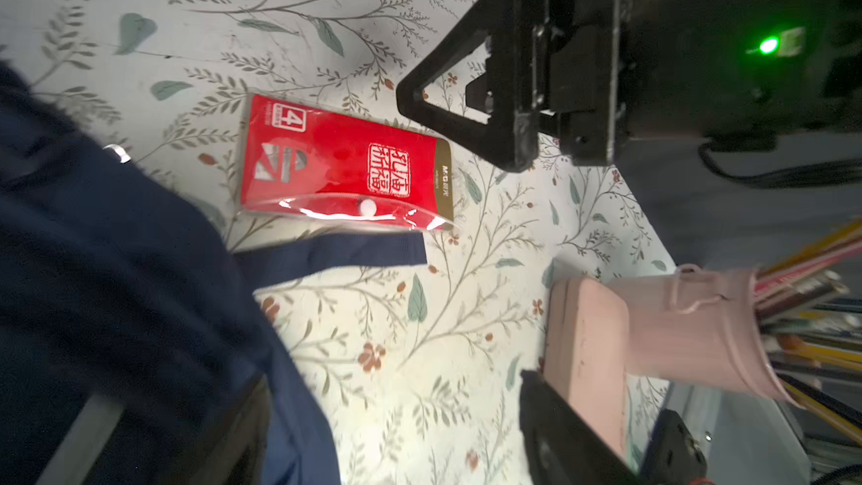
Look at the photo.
Query: What horizontal direction, left or right, takes the red packet to the blue fabric @ 52,226 in this picture?
Result: left
Query: If the blue fabric @ 52,226 were pushed to the red packet, would it move closer to the viewer or farther from the viewer?
Result: farther
